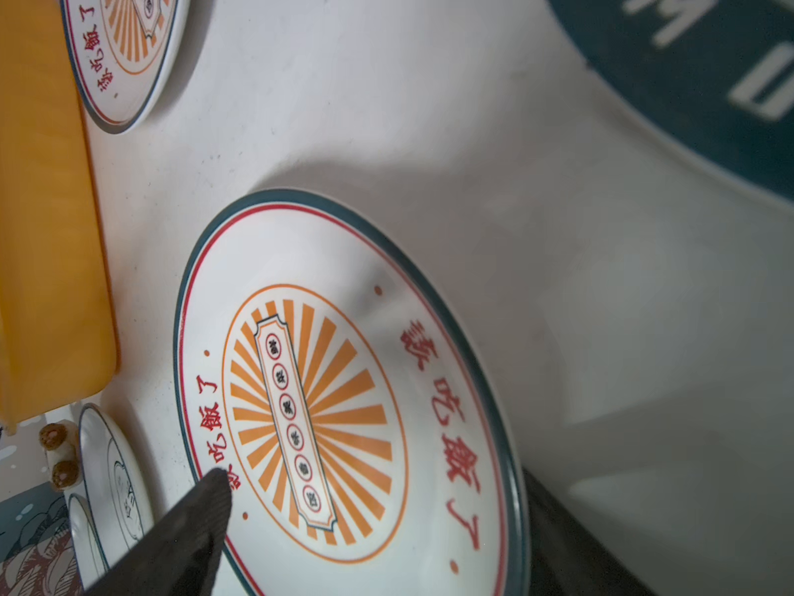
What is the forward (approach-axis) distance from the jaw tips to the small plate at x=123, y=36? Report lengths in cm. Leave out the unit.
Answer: 19.3
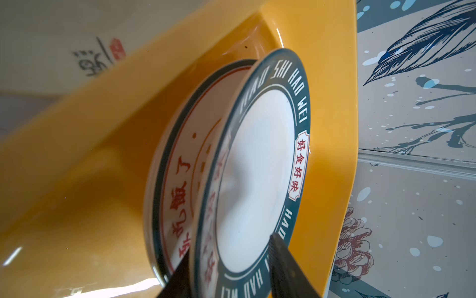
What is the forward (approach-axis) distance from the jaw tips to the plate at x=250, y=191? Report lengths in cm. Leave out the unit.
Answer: 4.4
